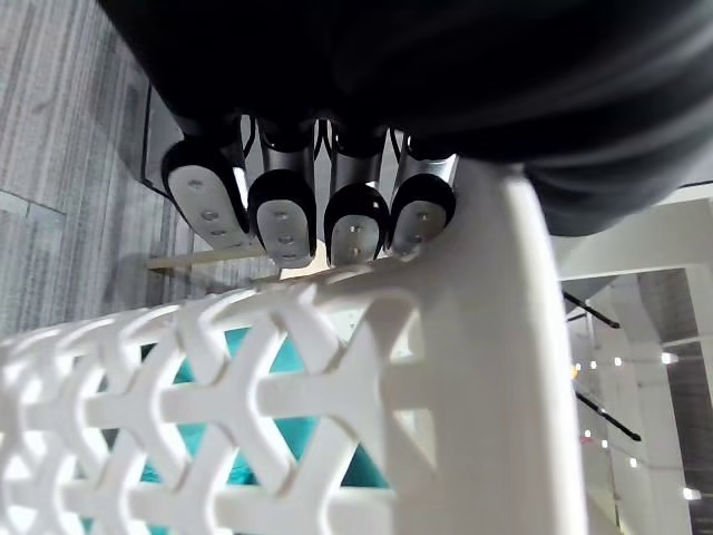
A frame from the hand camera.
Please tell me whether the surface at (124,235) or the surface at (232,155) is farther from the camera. surface at (124,235)
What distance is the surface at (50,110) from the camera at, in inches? 31.8
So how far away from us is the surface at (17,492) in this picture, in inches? 2.8
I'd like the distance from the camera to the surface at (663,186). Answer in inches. 2.4
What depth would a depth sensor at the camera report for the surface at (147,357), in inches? 2.8
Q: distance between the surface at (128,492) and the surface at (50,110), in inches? 44.1
